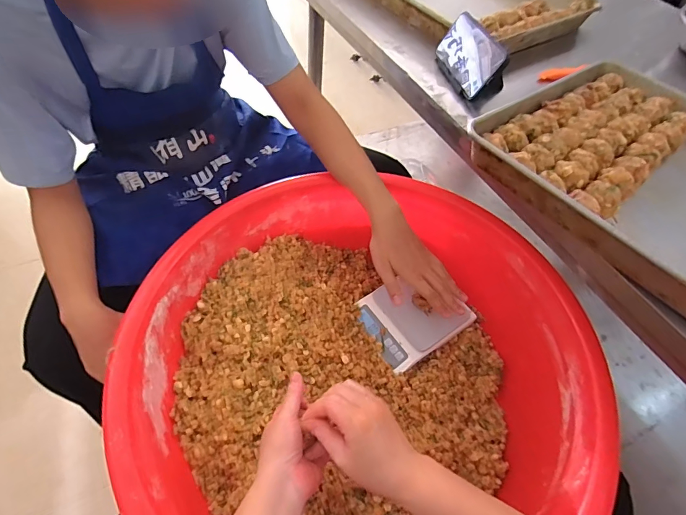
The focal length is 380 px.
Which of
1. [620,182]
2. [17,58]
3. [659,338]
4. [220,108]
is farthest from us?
[220,108]

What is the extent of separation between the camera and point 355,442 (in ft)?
1.28

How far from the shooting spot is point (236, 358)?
0.57m

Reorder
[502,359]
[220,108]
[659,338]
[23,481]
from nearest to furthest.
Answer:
[659,338]
[502,359]
[220,108]
[23,481]

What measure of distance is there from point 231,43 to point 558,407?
0.77 meters

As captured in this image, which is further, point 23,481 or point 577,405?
point 23,481

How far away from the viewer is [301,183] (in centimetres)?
66.8

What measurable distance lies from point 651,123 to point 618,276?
29.3 centimetres

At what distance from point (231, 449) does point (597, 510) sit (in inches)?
16.70

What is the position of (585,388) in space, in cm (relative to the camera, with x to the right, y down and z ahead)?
(31.7, 17.1, 50.3)

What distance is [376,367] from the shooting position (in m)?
0.63

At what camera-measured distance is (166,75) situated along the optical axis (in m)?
0.64

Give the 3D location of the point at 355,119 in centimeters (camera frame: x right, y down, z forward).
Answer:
(6.2, -71.0, 196.8)

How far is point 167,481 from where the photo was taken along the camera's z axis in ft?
1.44

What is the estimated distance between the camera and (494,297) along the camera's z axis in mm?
671

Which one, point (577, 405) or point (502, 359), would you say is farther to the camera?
point (502, 359)

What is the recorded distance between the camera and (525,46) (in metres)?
0.73

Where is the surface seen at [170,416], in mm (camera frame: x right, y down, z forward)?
(-229, 212, 512)

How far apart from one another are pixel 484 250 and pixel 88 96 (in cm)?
70.4

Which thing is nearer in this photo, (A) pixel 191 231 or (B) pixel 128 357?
(B) pixel 128 357

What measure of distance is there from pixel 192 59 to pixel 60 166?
0.28 m

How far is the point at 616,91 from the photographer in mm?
628

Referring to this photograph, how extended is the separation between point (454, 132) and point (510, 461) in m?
0.50
